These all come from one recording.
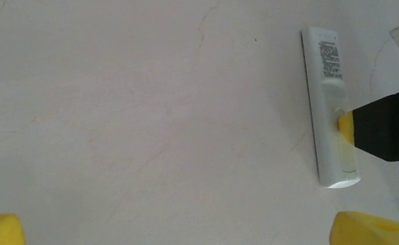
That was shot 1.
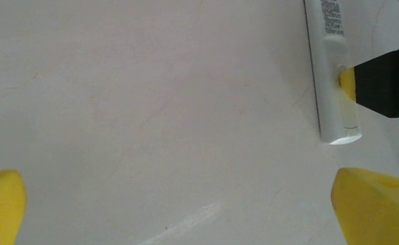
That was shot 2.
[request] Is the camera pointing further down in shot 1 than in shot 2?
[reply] no
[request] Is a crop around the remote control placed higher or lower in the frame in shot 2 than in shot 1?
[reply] higher
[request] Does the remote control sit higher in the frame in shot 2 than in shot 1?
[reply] yes
